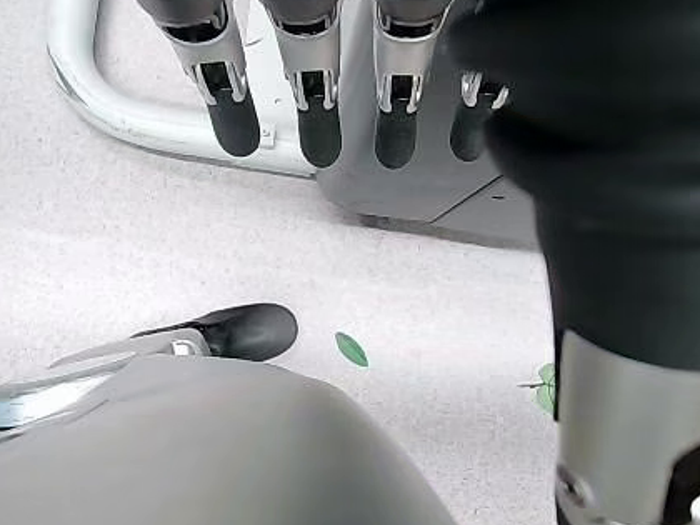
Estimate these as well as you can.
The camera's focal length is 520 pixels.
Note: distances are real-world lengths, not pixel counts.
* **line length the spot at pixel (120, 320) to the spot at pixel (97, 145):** 0.201 meters
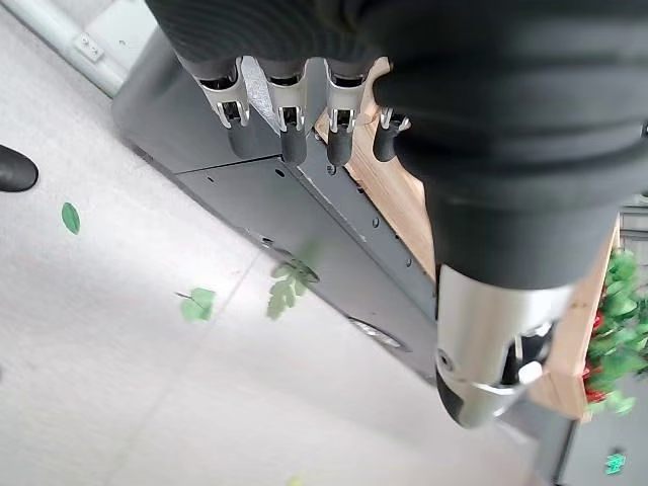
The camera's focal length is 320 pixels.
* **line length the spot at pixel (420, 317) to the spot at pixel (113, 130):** 0.601 meters
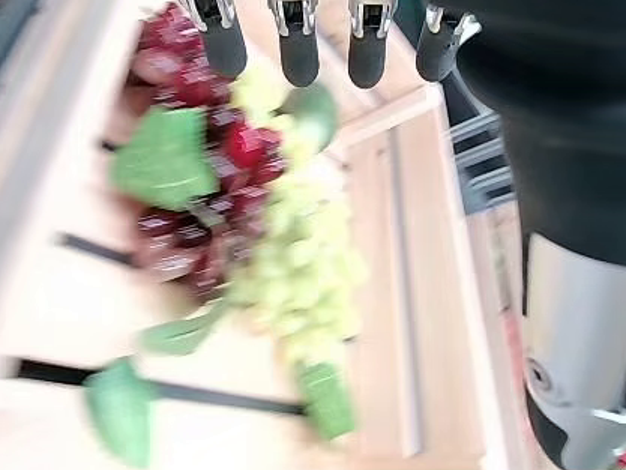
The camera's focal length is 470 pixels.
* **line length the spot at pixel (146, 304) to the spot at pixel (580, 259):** 0.267 meters
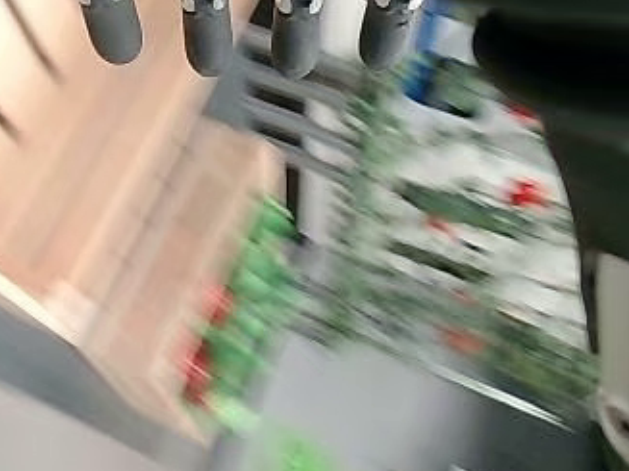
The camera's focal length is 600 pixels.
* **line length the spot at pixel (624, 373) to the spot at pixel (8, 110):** 0.371 meters
